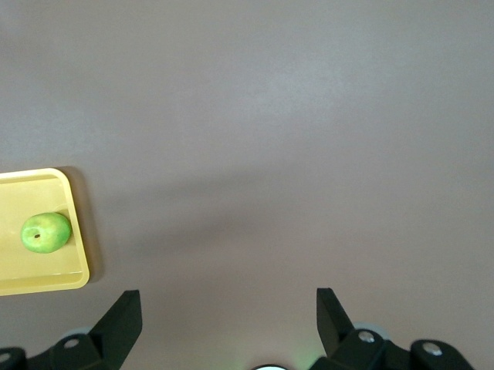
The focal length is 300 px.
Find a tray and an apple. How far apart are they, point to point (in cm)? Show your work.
Tray: pixel (29, 193), depth ~ 62.8 cm
Apple: pixel (45, 233), depth ~ 57.8 cm
Difference in the image plane ~ 10.2 cm
Depth difference = 62.8 - 57.8 = 5.0 cm
Distance = sqrt(difference in the image plane**2 + depth difference**2) = sqrt(10.2**2 + 5.0**2) = 11.4 cm
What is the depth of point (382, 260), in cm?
63.6
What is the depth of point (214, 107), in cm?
58.6
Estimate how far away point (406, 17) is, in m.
0.543
